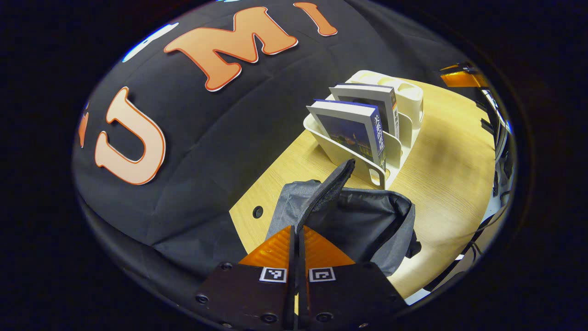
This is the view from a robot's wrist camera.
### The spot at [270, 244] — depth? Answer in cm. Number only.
10.1

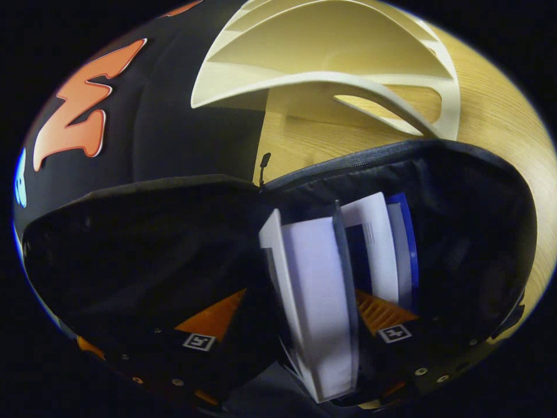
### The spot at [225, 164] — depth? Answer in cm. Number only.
43.4

